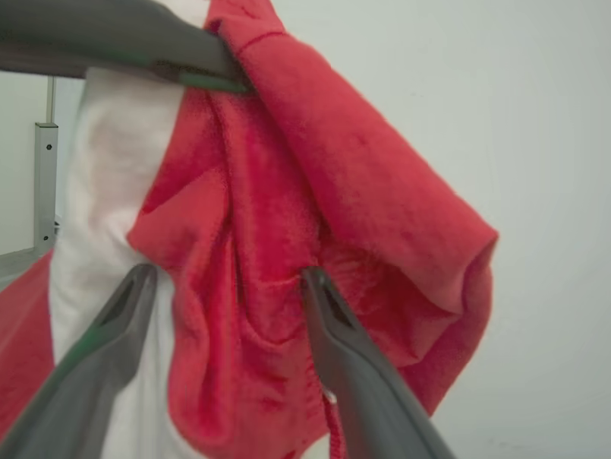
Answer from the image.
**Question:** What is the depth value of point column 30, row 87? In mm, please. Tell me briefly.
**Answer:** I'd estimate 602 mm.

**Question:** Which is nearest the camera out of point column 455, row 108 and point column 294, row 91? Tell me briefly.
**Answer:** Point column 294, row 91 sits closer.

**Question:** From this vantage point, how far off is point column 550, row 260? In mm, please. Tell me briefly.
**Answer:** The camera is 506 mm from point column 550, row 260.

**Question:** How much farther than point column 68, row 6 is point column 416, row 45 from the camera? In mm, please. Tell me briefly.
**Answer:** Roughly 464 mm farther from the camera.

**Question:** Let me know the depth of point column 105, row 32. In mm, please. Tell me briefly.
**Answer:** Maybe 72 mm.

